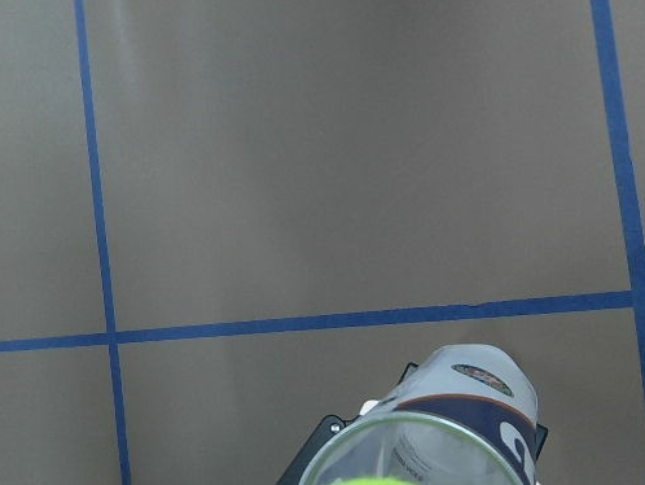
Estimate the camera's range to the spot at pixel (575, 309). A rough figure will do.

~14in.

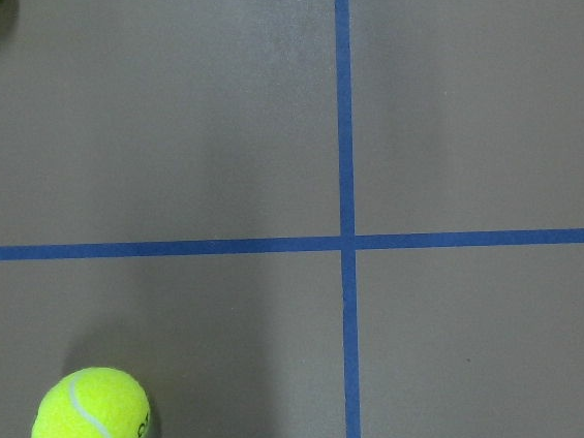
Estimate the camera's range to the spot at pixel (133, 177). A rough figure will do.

~14in.

